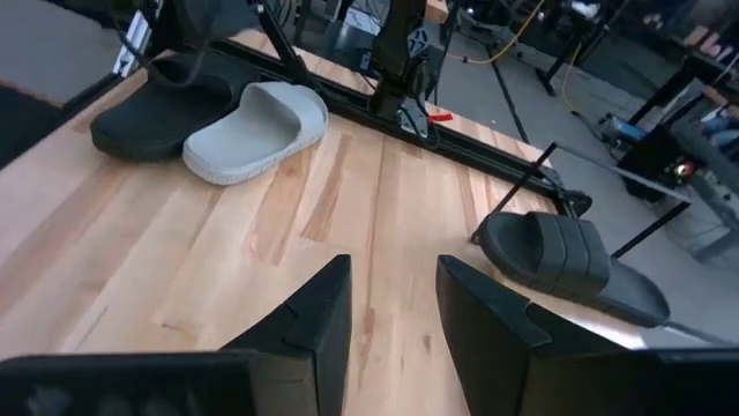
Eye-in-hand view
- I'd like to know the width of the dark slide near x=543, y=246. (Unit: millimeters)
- Around 100 mm.
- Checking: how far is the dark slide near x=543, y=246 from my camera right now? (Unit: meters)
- Around 0.423 m.
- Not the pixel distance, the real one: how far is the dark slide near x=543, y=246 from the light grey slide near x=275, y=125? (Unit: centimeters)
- Around 36.4 cm.
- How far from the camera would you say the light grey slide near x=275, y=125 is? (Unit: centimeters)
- Around 50.1 cm.
